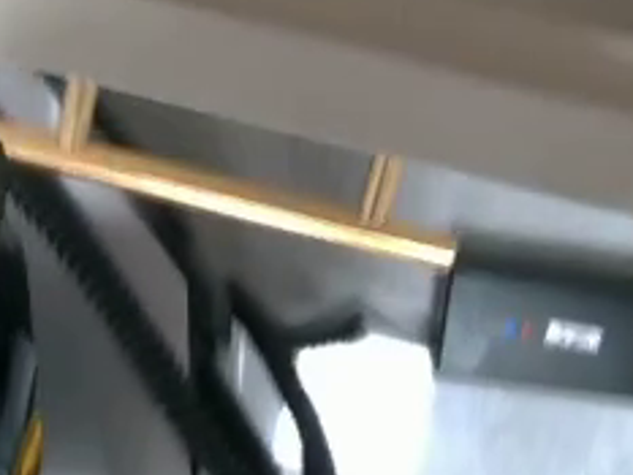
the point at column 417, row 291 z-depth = 0.753 m.
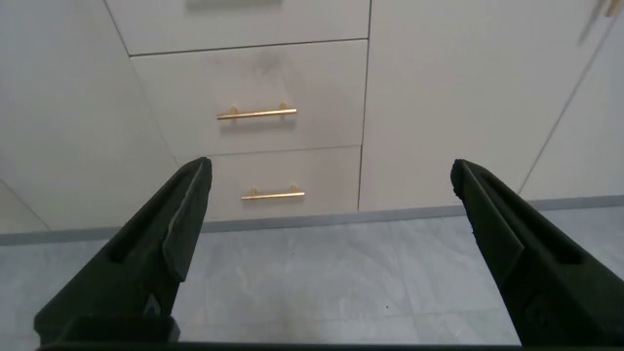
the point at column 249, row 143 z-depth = 0.732 m.
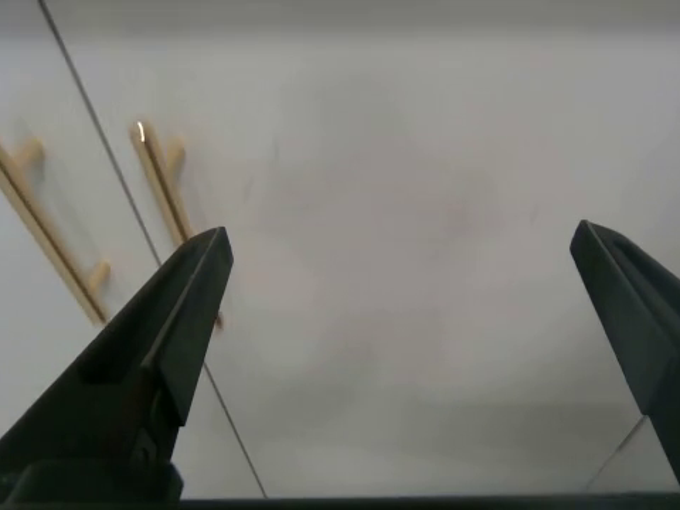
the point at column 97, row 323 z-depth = 0.346 m.
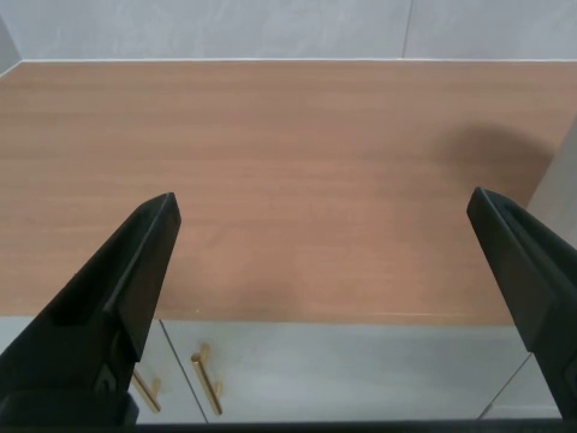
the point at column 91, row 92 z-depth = 0.735 m.
